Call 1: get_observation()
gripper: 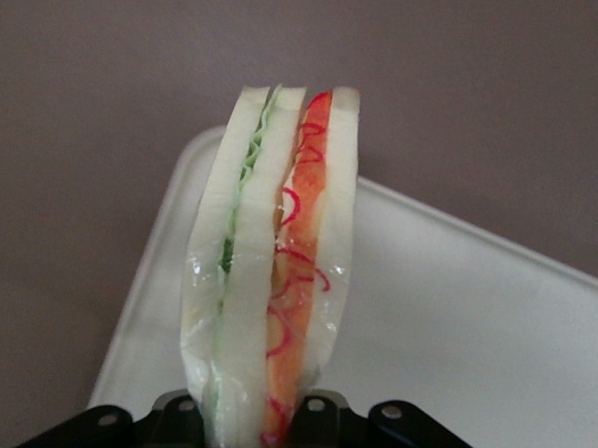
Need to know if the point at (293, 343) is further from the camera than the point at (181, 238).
No.

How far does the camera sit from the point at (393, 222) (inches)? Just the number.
10.6

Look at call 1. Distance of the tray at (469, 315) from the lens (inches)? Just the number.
10.9

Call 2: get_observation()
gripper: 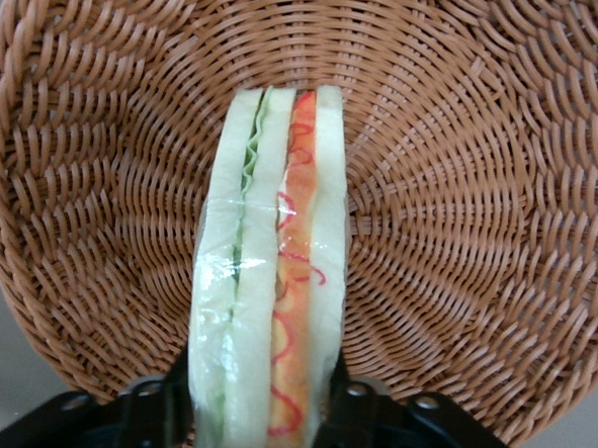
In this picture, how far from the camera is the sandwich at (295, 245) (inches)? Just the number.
5.2

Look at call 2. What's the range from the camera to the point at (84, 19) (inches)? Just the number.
6.1

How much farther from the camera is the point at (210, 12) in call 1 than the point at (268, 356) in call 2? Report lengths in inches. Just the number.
5.1

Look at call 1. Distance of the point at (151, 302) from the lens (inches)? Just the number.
10.9

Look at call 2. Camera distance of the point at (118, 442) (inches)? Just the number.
3.4

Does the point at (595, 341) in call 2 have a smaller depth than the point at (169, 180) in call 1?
Yes.

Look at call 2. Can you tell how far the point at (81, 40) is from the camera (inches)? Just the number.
6.3

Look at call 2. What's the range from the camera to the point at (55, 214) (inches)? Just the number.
7.3

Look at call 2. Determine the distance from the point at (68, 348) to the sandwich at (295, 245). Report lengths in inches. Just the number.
5.3

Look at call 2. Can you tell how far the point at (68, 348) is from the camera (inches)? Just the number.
7.4

